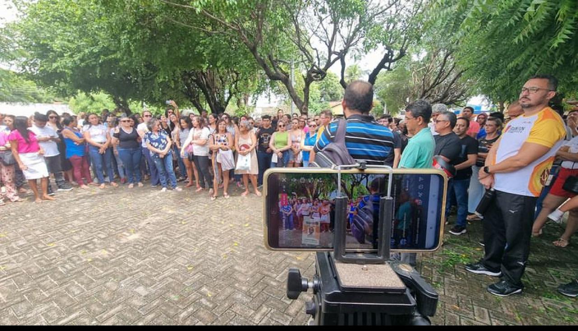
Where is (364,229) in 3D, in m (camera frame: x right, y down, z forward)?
(0.42, 0.36, 1.50)

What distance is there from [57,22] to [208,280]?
16.6m

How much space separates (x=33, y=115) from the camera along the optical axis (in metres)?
6.82

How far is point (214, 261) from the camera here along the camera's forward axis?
12.7 ft

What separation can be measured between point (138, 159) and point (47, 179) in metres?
2.08

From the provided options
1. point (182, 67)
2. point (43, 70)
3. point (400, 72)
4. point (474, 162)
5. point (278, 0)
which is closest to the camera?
point (474, 162)

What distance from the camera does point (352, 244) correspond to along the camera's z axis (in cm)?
152

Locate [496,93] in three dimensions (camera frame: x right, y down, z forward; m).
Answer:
(3.54, -1.23, 4.60)

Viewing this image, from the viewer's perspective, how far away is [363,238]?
150cm

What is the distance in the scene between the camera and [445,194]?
141cm

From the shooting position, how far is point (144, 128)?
8133 millimetres

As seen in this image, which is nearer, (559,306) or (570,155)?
(559,306)

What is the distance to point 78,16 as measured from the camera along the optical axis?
1170 centimetres

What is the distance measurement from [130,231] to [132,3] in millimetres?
7097

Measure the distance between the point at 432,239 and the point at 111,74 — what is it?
18.6m

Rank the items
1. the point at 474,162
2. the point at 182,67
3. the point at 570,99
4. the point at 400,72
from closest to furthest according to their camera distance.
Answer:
the point at 474,162 < the point at 570,99 < the point at 182,67 < the point at 400,72

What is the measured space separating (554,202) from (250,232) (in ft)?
16.2

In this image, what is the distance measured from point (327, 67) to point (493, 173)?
11073 mm

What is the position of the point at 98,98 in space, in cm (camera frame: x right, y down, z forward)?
(-2730, -956, 3859)

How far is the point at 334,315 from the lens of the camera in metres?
1.29

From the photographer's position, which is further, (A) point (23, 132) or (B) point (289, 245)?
(A) point (23, 132)

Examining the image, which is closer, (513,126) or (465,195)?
(513,126)

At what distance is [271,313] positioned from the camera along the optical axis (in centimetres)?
285
